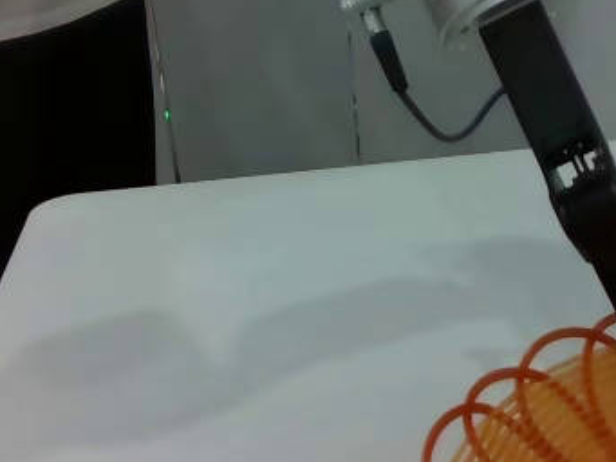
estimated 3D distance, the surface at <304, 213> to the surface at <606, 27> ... 76cm
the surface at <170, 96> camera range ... 154cm
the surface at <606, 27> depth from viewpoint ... 131cm
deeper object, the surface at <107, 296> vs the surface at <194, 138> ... the surface at <194, 138>
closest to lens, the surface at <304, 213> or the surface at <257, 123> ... the surface at <304, 213>
